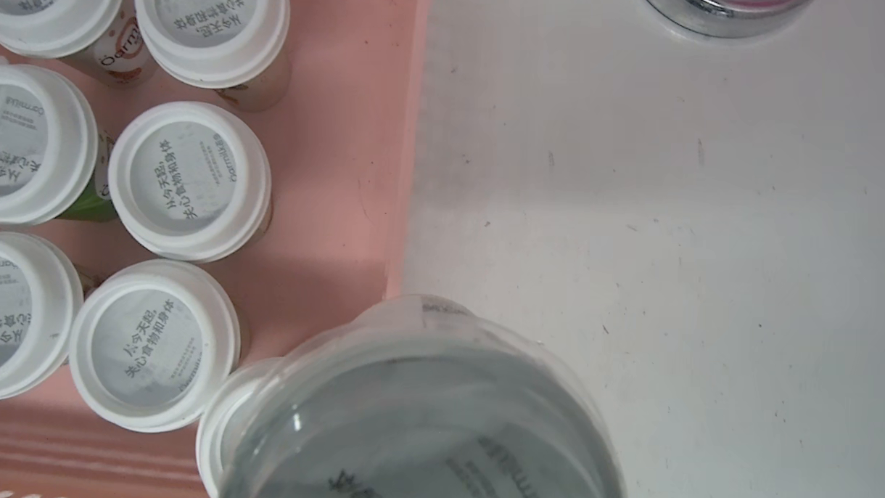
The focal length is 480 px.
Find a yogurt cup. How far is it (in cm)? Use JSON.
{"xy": [191, 168], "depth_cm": 23.5}
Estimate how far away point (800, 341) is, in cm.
31.2
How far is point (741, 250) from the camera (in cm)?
31.6
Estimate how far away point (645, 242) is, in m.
0.31
